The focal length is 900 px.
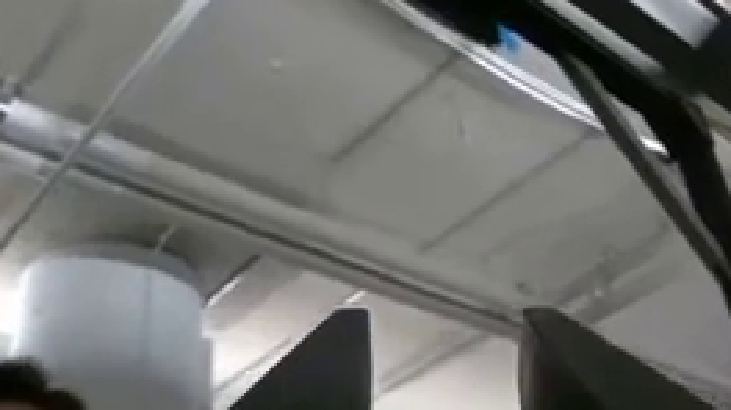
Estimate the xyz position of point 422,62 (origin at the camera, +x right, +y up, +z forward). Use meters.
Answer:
(0.162, 0.408, 2.579)

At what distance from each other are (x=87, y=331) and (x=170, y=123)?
0.704 meters

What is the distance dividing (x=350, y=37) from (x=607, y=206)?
1302mm

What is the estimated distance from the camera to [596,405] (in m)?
0.081

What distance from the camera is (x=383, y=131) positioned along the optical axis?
2.805 metres

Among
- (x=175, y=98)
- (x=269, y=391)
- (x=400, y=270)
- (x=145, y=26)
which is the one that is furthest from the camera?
(x=400, y=270)

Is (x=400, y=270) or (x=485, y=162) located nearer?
(x=485, y=162)

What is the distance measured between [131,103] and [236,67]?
0.332 metres

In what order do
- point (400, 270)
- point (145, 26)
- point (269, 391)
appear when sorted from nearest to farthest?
1. point (269, 391)
2. point (145, 26)
3. point (400, 270)

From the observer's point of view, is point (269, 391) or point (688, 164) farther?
point (688, 164)

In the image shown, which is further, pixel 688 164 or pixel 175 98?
pixel 175 98

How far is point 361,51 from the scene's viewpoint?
2.525 meters

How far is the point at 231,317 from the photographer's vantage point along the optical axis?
3.476 m

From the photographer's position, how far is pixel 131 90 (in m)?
2.523

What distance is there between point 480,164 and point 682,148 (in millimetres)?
1874

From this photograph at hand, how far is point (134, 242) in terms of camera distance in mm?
3120

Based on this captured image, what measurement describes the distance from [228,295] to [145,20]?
1.310 m

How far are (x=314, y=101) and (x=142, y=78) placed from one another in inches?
19.49

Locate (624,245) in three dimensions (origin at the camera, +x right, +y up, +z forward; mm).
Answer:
(1000, -155, 3475)

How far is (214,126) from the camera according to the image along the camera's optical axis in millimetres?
2700

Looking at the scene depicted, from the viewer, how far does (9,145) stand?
2.642 metres

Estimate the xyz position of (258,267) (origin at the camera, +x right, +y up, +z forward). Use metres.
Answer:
(-0.384, -0.224, 3.255)

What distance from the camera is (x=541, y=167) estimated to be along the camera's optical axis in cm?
303.5
